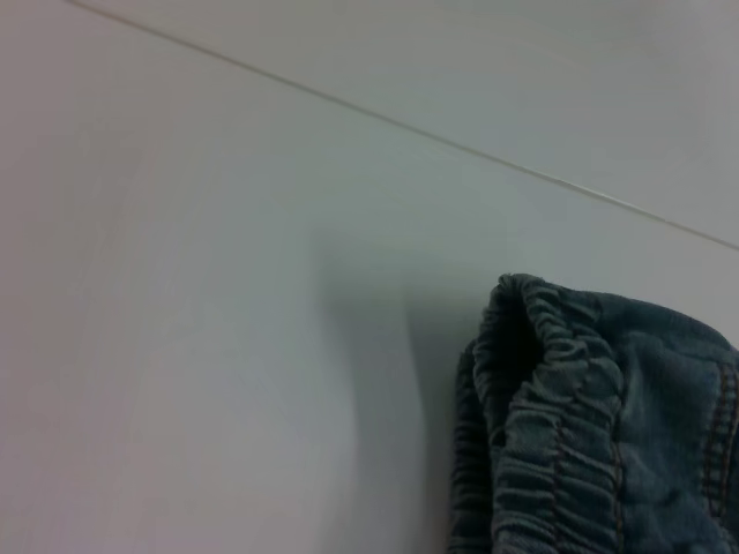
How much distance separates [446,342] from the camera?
272 mm

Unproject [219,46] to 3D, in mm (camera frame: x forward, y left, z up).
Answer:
(317, 64, 105)

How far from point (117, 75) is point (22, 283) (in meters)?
0.106

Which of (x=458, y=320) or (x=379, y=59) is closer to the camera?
(x=458, y=320)

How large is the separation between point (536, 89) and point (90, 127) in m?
0.280

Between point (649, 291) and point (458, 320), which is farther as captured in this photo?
point (649, 291)

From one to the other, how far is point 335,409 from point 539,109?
0.265 metres

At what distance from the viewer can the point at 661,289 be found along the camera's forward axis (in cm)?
36.3

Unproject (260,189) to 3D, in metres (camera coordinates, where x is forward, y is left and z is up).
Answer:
(0.275, 0.040, 0.036)

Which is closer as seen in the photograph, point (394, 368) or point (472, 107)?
point (394, 368)

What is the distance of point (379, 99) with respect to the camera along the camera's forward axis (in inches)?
13.80

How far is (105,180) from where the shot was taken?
24.5 cm

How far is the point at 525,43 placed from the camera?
1.540ft

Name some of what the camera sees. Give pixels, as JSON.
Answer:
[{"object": "waistband", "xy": [544, 381]}]

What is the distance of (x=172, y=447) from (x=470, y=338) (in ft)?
0.418

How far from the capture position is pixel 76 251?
0.733 feet

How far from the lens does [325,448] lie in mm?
221

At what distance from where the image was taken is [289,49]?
0.341 meters
